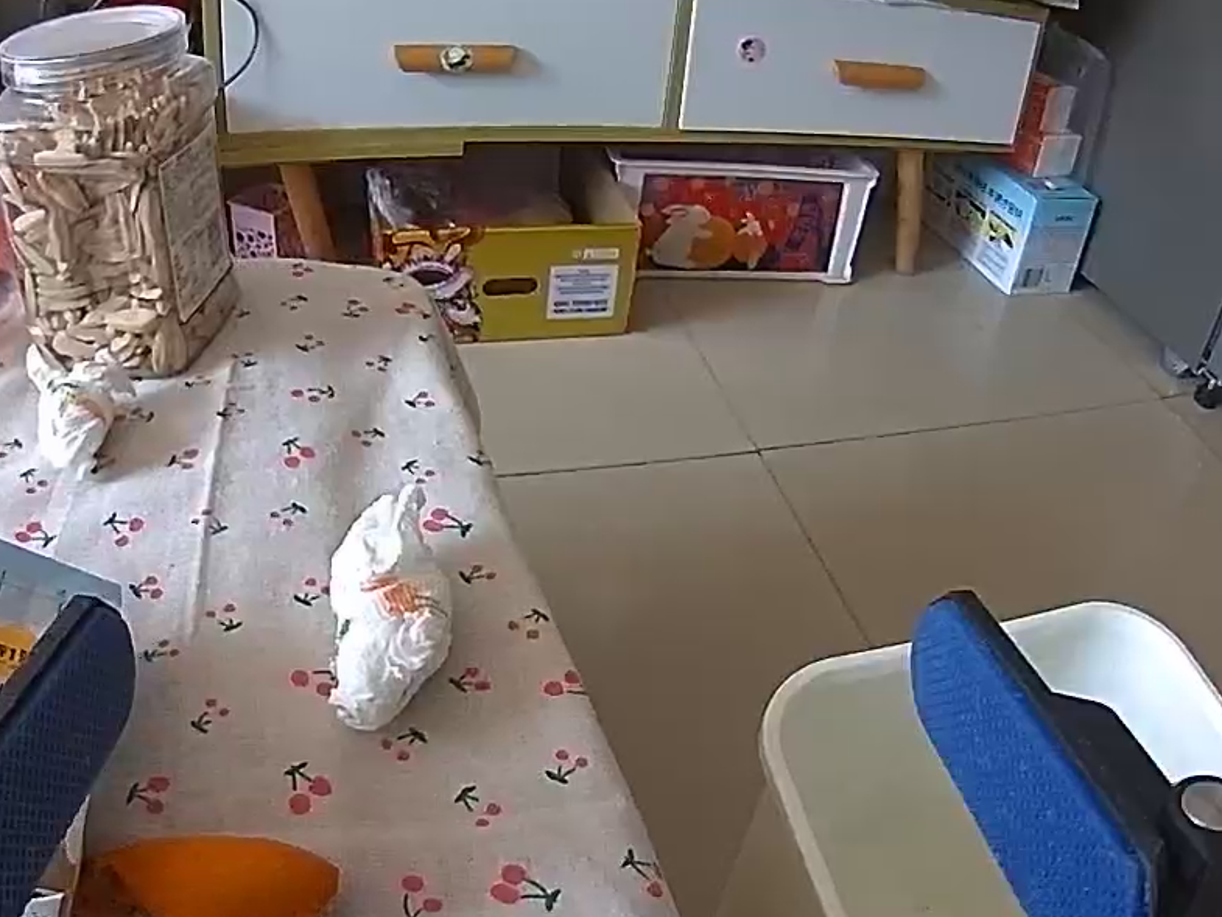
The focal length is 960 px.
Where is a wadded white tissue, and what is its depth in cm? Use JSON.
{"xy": [389, 618], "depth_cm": 27.7}
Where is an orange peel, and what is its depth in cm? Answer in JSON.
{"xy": [218, 899], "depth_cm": 19.4}
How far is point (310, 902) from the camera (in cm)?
20.1
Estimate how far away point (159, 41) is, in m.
0.36
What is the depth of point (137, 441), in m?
0.37
